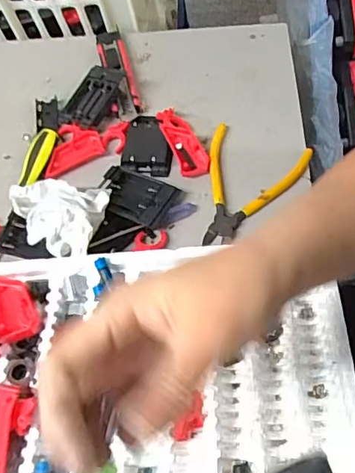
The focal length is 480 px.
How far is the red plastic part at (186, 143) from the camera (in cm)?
52.5
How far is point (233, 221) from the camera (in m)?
0.487
